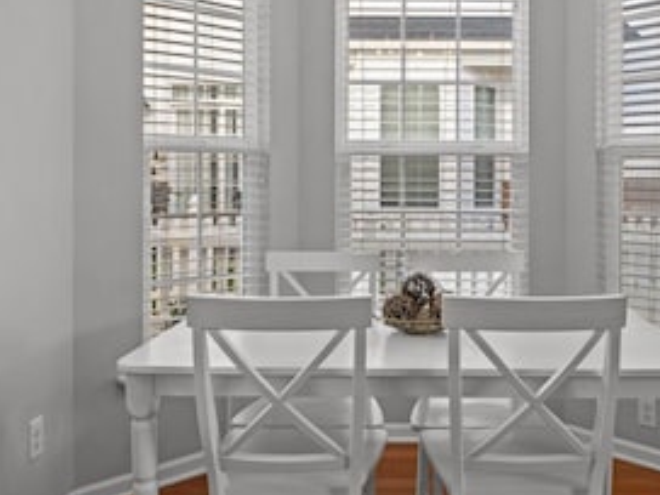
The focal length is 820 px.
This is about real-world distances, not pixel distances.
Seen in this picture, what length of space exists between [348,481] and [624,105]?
2.22 metres

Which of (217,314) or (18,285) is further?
(18,285)

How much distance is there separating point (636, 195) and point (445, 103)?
0.96m

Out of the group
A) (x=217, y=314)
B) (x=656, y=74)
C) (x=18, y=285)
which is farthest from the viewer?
(x=656, y=74)

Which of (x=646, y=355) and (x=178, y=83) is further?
(x=178, y=83)

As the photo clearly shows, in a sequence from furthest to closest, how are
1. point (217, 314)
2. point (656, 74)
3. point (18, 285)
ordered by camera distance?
point (656, 74)
point (18, 285)
point (217, 314)

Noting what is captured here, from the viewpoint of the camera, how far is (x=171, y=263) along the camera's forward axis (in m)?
3.42

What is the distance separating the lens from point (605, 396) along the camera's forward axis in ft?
6.37

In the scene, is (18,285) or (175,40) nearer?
(18,285)

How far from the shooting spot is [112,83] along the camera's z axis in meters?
3.18

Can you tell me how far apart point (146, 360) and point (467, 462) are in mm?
867

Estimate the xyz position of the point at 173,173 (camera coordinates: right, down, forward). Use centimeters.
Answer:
(-63, -31, 340)

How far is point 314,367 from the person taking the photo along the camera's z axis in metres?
2.02

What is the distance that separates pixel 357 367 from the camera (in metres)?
1.97

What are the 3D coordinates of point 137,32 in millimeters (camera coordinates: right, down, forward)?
(-749, -850, 3228)

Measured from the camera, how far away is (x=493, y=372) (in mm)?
2056

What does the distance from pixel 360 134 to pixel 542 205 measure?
91 cm

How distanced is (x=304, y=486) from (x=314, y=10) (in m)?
2.36

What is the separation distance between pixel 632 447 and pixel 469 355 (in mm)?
1729

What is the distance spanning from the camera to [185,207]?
3453 millimetres

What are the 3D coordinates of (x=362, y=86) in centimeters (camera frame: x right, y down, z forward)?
(16, -76, 375)

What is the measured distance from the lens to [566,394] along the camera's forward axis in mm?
2039

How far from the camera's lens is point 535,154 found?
12.2 ft
